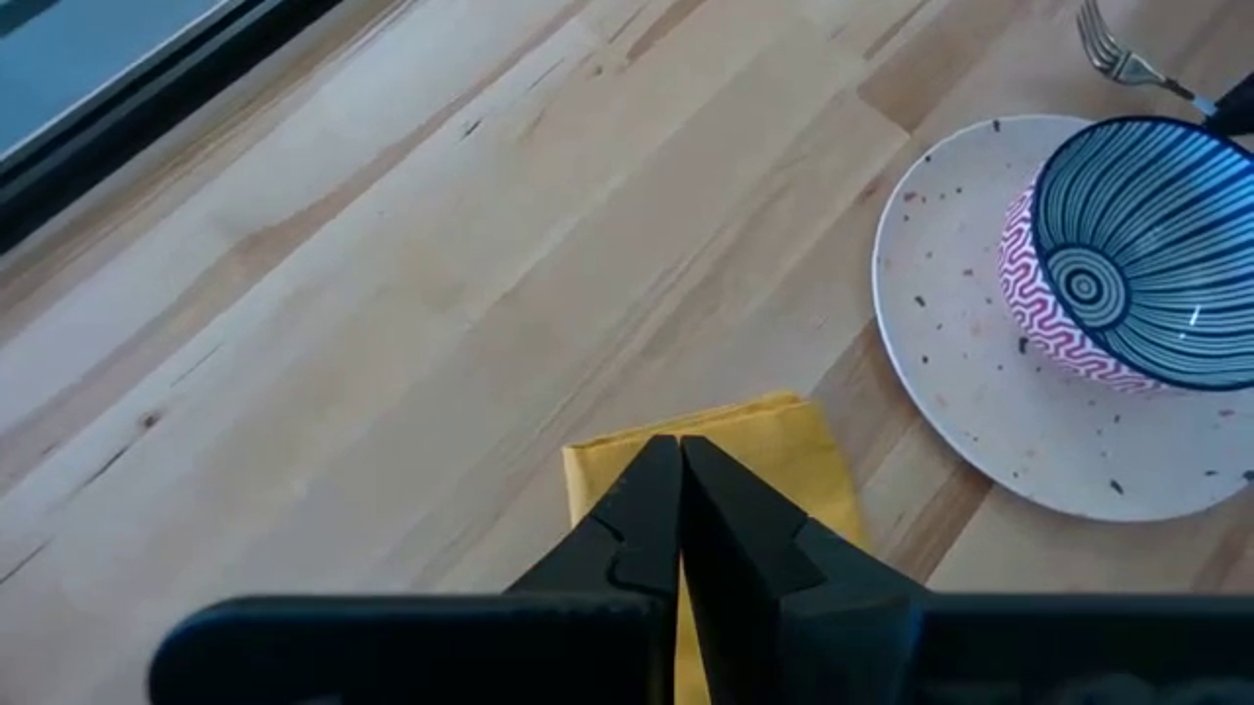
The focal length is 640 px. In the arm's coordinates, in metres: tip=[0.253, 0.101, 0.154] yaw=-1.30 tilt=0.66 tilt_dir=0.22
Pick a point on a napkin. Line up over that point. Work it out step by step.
Napkin: at (769, 429)
Going straight down, the gripper lands at: (642, 526)
Offset right in the picture ~ 0.053 m
Offset up in the picture ~ 0.039 m
Picture right, in the arm's axes = (cos(yaw), sin(yaw)) = (cos(-1.30), sin(-1.30)) = (0.267, -0.964)
Picture up, in the arm's axes = (-sin(yaw), cos(yaw)) = (0.964, 0.267)
Move = offset right * picture right + offset up * picture up = 0.053 * (0.267, -0.964) + 0.039 * (0.964, 0.267) = (0.052, -0.041) m
Target = tip + move = (0.253, 0.101) + (0.052, -0.041) = (0.305, 0.060) m
Length of the move = sqrt(0.052**2 + (-0.041)**2) = 0.066 m
Lined up before moving (within 0.02 m)? 0.066 >= 0.02, so no
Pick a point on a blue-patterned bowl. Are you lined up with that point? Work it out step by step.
Blue-patterned bowl: at (1129, 224)
Going straight down, the gripper lands at: (642, 526)
Offset right in the picture ~ 0.235 m
Offset up in the picture ~ 0.139 m
Picture right, in the arm's axes = (cos(yaw), sin(yaw)) = (cos(-1.30), sin(-1.30)) = (0.267, -0.964)
Picture up, in the arm's axes = (-sin(yaw), cos(yaw)) = (0.964, 0.267)
Move = offset right * picture right + offset up * picture up = 0.235 * (0.267, -0.964) + 0.139 * (0.964, 0.267) = (0.197, -0.189) m
Target = tip + move = (0.253, 0.101) + (0.197, -0.189) = (0.450, -0.088) m
Length of the move = sqrt(0.197**2 + (-0.189)**2) = 0.273 m
Lined up (within 0.02 m)? 0.273 >= 0.02, so no
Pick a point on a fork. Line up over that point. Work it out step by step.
Fork: at (1111, 57)
Going straight down, the gripper lands at: (642, 526)
Offset right in the picture ~ 0.267 m
Offset up in the picture ~ 0.255 m
Picture right, in the arm's axes = (cos(yaw), sin(yaw)) = (cos(-1.30), sin(-1.30)) = (0.267, -0.964)
Picture up, in the arm's axes = (-sin(yaw), cos(yaw)) = (0.964, 0.267)
Move = offset right * picture right + offset up * picture up = 0.267 * (0.267, -0.964) + 0.255 * (0.964, 0.267) = (0.317, -0.189) m
Target = tip + move = (0.253, 0.101) + (0.317, -0.189) = (0.570, -0.088) m
Length of the move = sqrt(0.317**2 + (-0.189)**2) = 0.369 m
Lined up before moving (within 0.02 m)? 0.369 >= 0.02, so no
